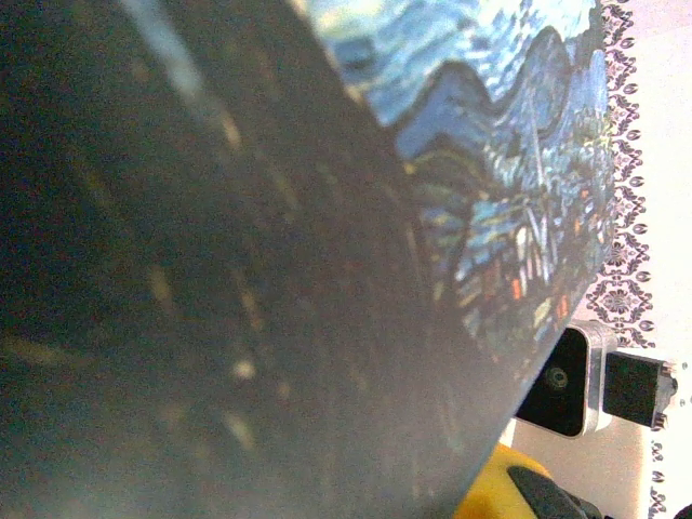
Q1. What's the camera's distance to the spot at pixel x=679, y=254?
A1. 498 millimeters

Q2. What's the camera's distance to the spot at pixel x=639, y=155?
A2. 526 millimeters

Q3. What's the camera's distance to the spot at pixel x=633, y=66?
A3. 535 millimeters

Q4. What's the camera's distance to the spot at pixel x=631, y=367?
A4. 152 millimeters

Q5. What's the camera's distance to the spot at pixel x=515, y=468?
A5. 63 millimeters

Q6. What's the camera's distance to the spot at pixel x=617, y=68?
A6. 544 millimeters

